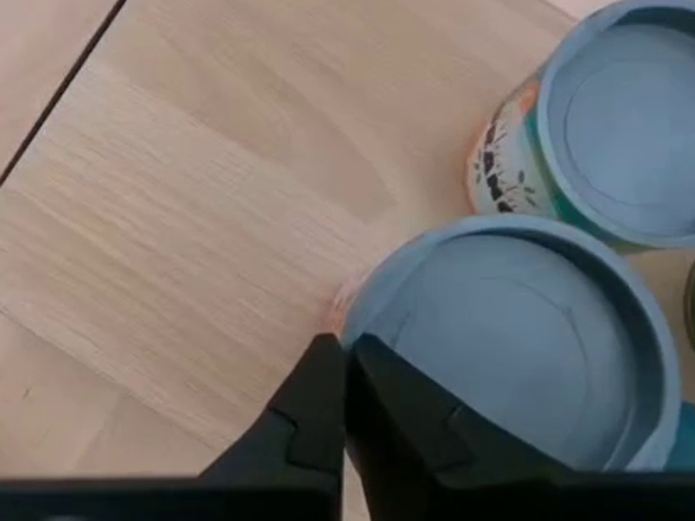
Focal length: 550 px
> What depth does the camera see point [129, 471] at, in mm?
~215 millimeters
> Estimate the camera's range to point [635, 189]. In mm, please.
~155 millimeters
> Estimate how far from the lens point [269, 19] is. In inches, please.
~7.7 inches
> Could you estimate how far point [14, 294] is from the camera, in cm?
~17.5 centimeters
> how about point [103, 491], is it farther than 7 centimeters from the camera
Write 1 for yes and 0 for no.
0
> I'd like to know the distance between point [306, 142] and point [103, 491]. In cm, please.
~16.9 centimeters
